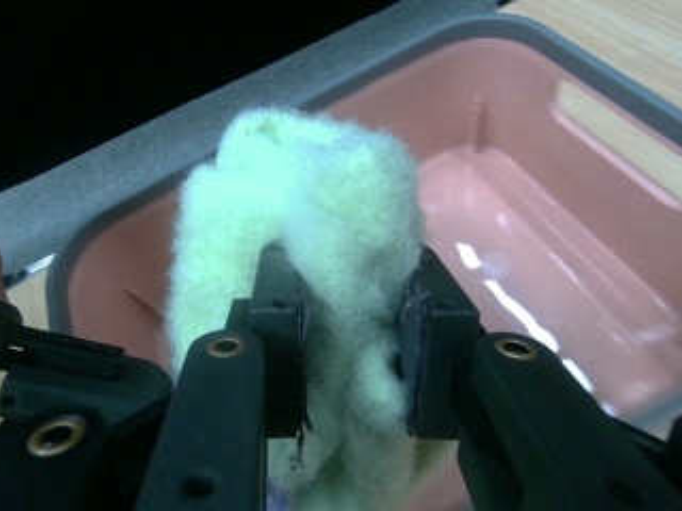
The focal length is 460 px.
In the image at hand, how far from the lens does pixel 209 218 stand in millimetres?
87

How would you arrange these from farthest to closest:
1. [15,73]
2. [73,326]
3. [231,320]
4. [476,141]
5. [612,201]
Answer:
[15,73], [476,141], [612,201], [73,326], [231,320]

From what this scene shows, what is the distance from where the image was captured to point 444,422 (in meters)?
0.079

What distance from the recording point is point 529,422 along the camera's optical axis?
0.188 feet

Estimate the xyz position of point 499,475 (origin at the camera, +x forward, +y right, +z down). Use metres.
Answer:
(0.063, 0.021, 0.029)

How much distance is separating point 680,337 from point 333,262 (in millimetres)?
214

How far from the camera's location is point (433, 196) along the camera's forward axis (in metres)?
0.292

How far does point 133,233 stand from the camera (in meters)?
0.240

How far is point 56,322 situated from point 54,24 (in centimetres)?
55.9

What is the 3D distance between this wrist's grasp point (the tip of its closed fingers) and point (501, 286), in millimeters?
167

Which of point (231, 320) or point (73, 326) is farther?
point (73, 326)

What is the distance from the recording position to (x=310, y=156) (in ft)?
0.281

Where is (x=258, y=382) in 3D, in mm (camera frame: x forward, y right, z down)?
(60, -11, 17)

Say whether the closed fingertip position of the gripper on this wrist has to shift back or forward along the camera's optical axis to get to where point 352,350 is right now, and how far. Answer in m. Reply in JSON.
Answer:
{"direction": "back", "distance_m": 0.029}

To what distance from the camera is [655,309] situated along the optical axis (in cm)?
23.5

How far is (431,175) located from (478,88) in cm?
5.8

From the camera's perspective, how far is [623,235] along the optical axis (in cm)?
24.0

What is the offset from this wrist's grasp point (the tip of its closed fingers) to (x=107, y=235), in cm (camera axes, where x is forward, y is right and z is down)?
(12.0, -12.1, -1.7)

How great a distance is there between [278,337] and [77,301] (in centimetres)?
19.1

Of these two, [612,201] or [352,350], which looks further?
[612,201]

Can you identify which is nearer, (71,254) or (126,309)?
(71,254)

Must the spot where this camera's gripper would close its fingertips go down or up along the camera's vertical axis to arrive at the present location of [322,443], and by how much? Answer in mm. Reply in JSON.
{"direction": "down", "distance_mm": 27}

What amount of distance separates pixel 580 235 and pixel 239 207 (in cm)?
22.9

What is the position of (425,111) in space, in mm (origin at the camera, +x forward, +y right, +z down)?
(274, 48, -84)

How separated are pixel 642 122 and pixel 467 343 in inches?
6.79

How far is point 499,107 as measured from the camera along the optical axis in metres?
0.272

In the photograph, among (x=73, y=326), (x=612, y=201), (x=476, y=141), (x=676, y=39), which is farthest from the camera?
(x=676, y=39)
